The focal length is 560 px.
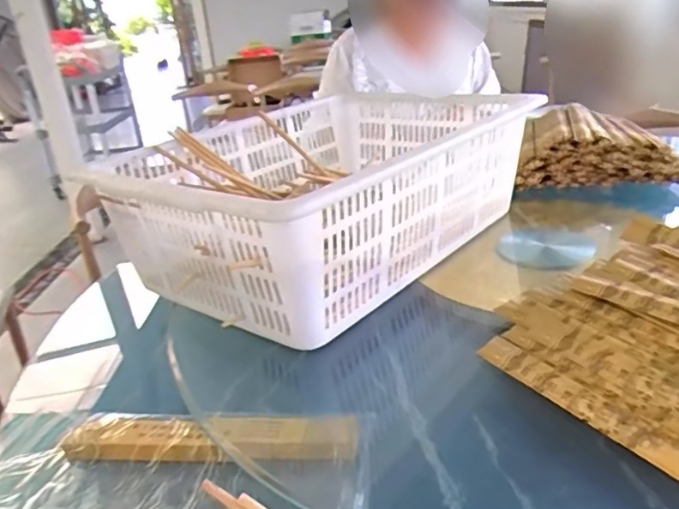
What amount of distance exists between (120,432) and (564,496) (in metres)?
0.369

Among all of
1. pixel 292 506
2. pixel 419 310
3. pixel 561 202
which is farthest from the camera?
pixel 561 202

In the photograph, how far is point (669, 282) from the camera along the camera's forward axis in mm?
475

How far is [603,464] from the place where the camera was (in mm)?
425

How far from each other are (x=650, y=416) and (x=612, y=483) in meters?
0.057

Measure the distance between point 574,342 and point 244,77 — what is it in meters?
2.044

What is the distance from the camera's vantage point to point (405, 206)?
22.74 inches

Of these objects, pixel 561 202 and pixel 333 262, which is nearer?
pixel 333 262

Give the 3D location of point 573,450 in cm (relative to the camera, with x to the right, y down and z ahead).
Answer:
(18.5, 15.4, 43.8)

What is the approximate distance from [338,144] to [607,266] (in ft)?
1.636

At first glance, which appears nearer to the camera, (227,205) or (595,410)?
(595,410)

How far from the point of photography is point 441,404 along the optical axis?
0.682m

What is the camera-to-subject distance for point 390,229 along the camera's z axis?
57.2 centimetres

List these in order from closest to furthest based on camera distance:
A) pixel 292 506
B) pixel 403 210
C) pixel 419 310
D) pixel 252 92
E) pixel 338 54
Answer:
pixel 292 506 < pixel 403 210 < pixel 419 310 < pixel 338 54 < pixel 252 92

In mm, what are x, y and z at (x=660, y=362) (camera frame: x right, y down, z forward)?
(248, 83, 427)

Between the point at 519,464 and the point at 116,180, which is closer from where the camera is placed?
the point at 519,464

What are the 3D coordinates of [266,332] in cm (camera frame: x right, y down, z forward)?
(-7.4, 7.9, 57.6)

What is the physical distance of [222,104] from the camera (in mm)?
2590

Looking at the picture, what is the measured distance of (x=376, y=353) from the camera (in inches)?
24.03

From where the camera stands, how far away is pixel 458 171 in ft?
2.070

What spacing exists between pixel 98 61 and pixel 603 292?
6.706 feet

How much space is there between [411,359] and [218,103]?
224.5 centimetres

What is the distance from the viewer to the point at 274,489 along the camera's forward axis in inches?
16.55
